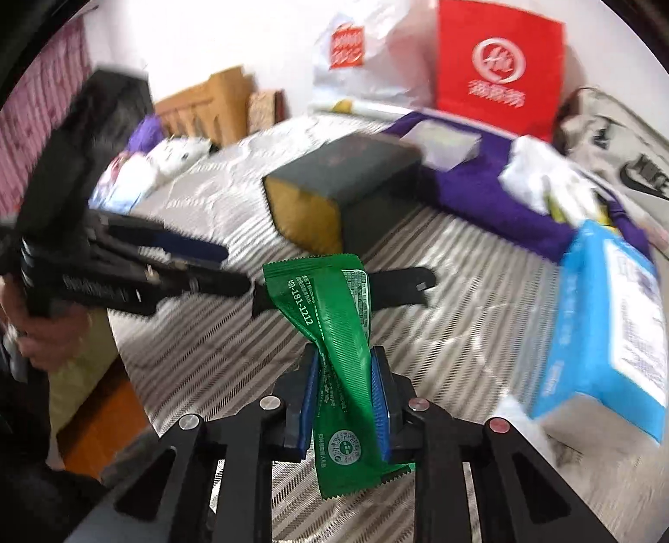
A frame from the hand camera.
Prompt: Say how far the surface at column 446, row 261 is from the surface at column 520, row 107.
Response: About 37.0 centimetres

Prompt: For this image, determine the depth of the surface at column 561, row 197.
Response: About 17.6 centimetres

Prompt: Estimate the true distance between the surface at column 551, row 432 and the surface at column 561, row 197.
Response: About 20.6 centimetres

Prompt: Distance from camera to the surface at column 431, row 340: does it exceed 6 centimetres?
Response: Yes

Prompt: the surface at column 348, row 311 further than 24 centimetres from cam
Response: No

